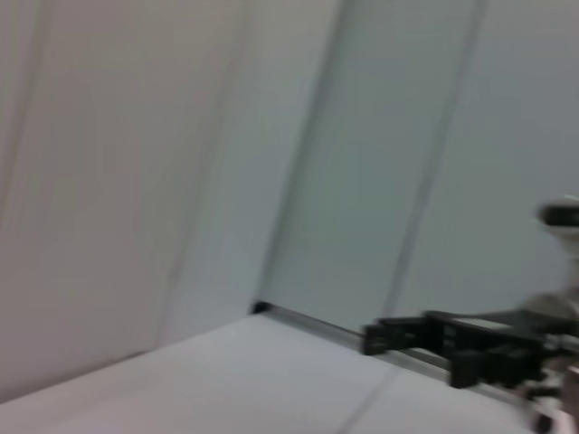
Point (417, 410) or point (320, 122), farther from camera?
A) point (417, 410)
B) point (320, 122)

B

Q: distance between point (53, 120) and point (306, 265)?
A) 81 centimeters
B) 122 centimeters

A

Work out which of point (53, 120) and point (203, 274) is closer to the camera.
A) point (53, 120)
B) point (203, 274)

A

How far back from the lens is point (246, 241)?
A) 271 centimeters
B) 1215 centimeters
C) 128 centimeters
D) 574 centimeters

C

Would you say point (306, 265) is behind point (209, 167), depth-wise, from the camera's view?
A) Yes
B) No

A

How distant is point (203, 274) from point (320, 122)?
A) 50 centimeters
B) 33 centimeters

A

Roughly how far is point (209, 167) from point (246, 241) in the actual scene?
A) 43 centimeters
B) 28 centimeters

B

